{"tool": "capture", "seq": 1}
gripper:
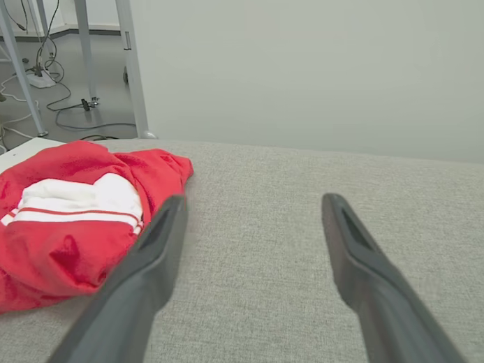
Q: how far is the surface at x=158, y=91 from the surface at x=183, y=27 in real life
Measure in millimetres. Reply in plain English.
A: They're about 144 millimeters apart.
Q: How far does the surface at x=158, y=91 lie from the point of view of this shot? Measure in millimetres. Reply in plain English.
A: 705 millimeters or so.
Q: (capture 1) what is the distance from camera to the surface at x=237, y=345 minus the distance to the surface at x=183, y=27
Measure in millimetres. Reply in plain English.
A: I'd say -405 millimeters.
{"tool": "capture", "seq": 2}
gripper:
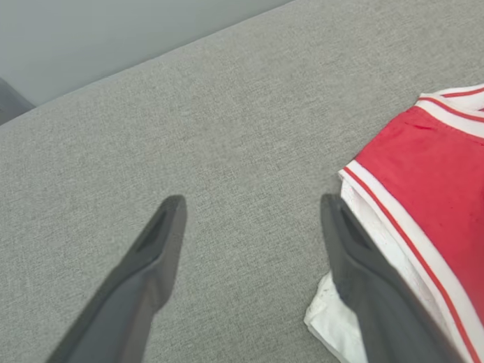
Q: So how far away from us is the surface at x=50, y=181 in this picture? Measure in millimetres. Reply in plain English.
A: Approximately 286 millimeters.
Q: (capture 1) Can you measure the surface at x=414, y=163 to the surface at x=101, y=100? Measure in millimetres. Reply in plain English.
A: Best guess: 1556 millimeters.
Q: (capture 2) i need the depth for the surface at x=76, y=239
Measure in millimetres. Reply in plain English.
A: 260 millimeters, roughly.
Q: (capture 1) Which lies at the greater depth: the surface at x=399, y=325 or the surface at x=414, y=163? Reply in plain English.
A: The surface at x=414, y=163.
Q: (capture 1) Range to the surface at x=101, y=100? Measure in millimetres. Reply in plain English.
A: Depth: 1643 millimeters.
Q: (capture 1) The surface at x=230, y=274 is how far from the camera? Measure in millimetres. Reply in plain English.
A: Roughly 263 millimeters from the viewpoint.
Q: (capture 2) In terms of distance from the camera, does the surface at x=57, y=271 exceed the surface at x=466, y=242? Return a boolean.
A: true
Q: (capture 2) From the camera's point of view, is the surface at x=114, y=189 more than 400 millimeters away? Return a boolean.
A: false
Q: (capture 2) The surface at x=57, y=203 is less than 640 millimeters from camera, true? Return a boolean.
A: true
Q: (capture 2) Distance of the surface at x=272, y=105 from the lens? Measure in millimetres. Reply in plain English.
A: 281 millimeters from the camera.
